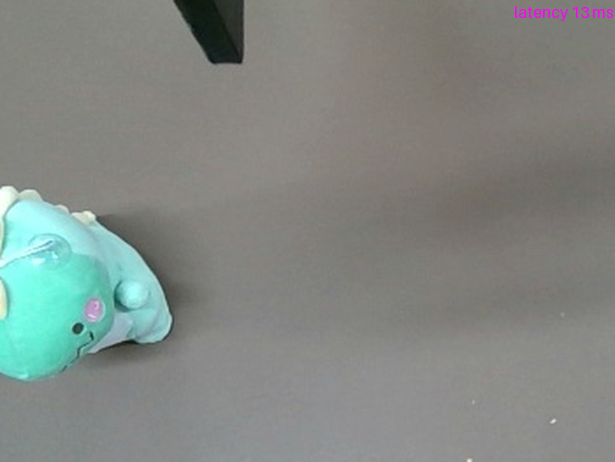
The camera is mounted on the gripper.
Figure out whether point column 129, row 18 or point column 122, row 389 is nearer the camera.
Point column 122, row 389.
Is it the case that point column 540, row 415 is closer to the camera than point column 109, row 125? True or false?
True.
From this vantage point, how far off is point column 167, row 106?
About 69 centimetres.
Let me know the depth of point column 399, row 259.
About 63 centimetres.
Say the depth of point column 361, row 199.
About 65 centimetres.
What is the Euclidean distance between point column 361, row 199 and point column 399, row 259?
About 7 centimetres.
